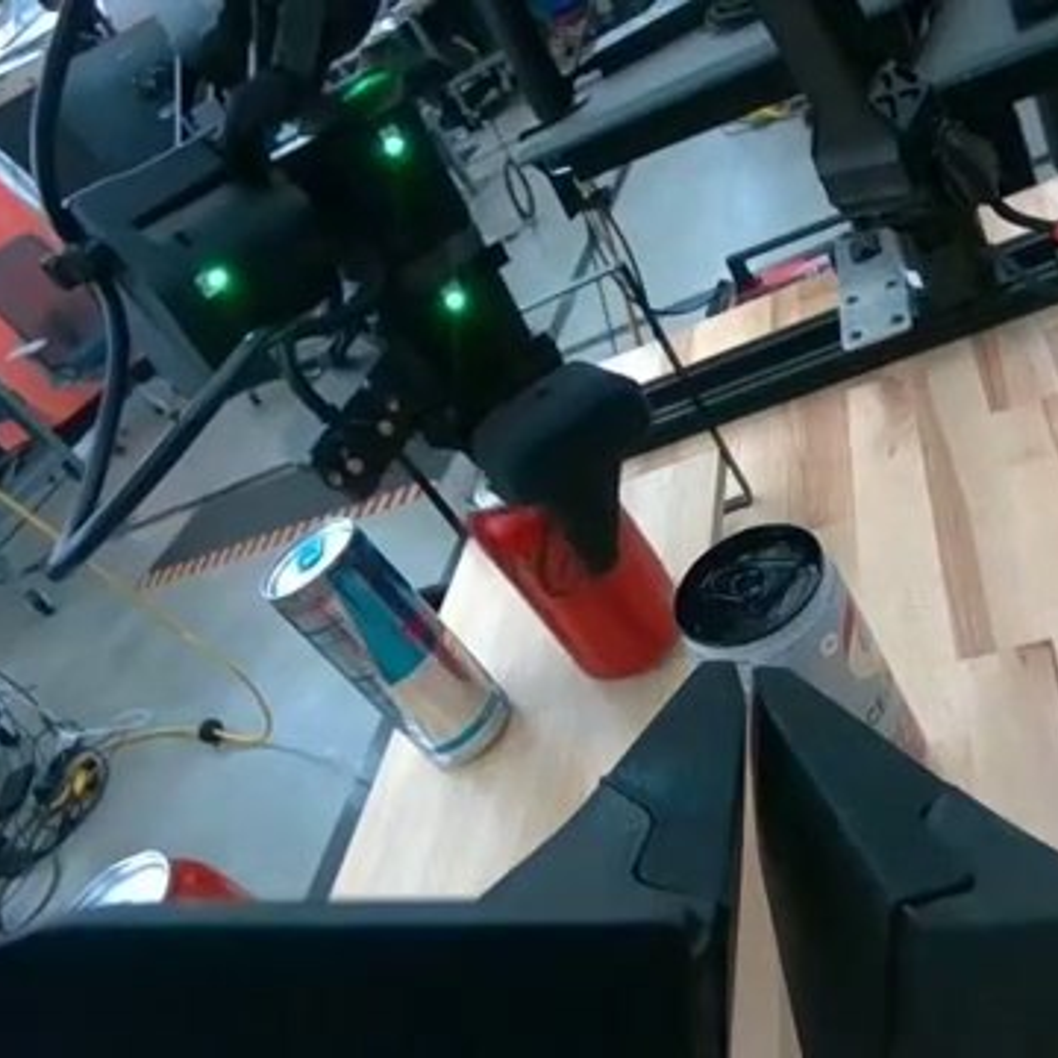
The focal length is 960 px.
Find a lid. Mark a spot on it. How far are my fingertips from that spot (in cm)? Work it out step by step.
Where the fingertips would meet: at (745, 704), depth ≈ 11.0 cm
Lid: at (750, 583), depth ≈ 31.8 cm
Forward = object depth - fingertip depth = 31.8 - 11.0 = 20.8 cm
Right of the fingertips ≈ 2.1 cm
Down from the fingertips ≈ -0.4 cm
Straight-line distance = √(forward² + right² + down²) = √(20.8² + 2.1² + (-0.4)²) = 20.9 cm
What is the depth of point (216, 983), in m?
0.035
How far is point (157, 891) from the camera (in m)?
0.327
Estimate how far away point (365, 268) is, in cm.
35.1
